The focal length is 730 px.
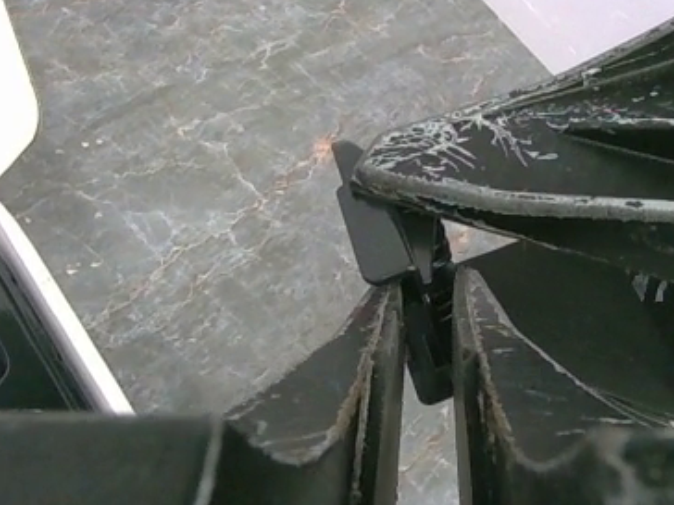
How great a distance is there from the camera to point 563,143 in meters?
0.129

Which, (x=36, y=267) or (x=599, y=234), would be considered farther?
(x=36, y=267)

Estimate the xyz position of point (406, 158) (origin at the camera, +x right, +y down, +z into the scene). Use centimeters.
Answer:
(1.3, -1.7, 13.3)

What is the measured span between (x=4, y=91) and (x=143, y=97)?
0.573 feet

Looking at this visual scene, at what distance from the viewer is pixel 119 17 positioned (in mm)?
451

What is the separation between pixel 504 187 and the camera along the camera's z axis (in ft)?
0.412

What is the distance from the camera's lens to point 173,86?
0.435 m

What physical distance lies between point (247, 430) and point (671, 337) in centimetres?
11.9

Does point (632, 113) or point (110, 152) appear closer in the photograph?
point (632, 113)

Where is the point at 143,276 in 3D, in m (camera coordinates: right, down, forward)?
(-0.089, 0.011, 0.357)

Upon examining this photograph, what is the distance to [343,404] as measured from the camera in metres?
0.085

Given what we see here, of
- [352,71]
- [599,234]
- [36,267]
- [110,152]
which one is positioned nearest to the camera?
[599,234]

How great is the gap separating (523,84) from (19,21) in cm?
36.4

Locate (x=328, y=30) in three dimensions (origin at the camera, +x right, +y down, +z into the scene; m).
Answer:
(-0.006, -0.161, 0.523)

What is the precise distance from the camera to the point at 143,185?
386 millimetres

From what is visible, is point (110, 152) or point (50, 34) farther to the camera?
point (50, 34)

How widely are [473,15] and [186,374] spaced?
423 millimetres

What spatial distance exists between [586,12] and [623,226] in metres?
0.556

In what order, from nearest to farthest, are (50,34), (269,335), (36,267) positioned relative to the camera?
1. (36,267)
2. (269,335)
3. (50,34)

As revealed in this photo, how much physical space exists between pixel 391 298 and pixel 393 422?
0.078 feet

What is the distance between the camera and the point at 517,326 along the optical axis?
6.60 inches

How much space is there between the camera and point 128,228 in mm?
369

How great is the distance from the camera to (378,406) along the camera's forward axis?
91 millimetres
